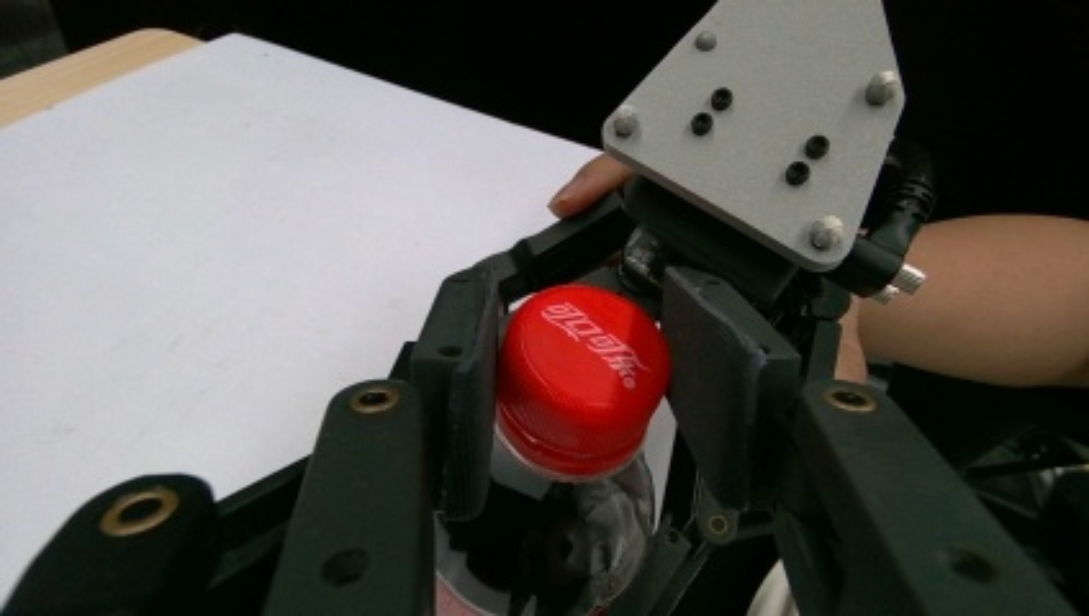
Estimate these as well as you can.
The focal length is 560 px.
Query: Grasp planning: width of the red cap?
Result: roughly 2.9 centimetres
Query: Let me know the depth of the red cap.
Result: Its depth is about 10.0 centimetres.
